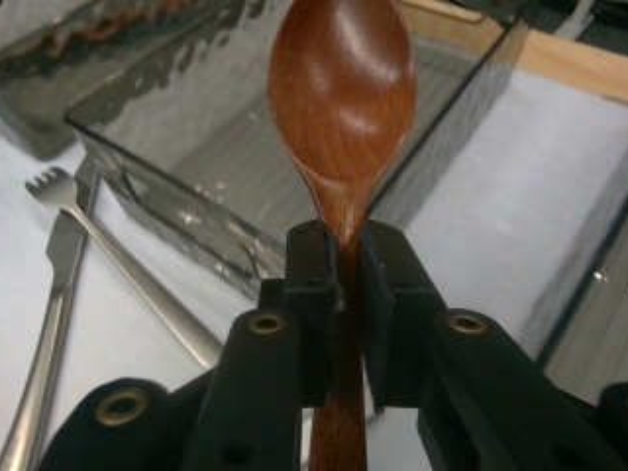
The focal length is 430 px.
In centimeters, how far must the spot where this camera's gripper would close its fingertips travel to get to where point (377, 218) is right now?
6.8

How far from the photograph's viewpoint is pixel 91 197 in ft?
0.864

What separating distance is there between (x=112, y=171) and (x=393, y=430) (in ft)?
0.588

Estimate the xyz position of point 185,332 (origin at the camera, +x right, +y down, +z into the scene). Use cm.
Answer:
(-6.5, 4.9, 21.3)

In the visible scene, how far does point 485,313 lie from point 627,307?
0.068 meters

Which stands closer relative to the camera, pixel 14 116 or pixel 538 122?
pixel 14 116

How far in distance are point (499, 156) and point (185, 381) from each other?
0.759 feet

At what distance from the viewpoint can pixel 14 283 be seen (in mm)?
232

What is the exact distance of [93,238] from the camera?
0.242 meters

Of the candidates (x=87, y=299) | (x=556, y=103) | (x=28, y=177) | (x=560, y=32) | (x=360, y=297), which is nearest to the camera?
(x=360, y=297)

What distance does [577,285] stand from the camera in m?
0.140

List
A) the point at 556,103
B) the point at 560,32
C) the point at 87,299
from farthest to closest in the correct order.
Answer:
the point at 560,32, the point at 556,103, the point at 87,299

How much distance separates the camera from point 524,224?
0.814 ft

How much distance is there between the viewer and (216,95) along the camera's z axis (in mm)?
284

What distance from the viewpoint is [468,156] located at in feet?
0.917

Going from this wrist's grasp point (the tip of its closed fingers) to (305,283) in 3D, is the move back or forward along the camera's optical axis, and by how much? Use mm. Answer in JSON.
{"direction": "back", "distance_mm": 34}

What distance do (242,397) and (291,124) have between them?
0.069 m

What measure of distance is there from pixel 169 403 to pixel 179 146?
241 mm

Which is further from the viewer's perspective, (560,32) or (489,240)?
(560,32)

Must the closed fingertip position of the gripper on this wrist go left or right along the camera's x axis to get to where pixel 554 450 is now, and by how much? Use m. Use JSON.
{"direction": "right", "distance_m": 0.022}

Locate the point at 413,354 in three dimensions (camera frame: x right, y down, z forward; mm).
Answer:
(18, 21, 77)

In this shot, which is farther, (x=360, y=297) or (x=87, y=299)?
(x=87, y=299)

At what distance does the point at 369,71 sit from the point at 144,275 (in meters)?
0.176

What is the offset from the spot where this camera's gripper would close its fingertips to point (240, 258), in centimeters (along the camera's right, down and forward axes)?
(-3.7, 0.4, 7.5)

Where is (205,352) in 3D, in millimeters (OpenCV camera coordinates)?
(-53, 57, 207)

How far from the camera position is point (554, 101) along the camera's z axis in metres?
0.309

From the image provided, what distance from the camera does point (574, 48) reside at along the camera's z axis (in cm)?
37.6
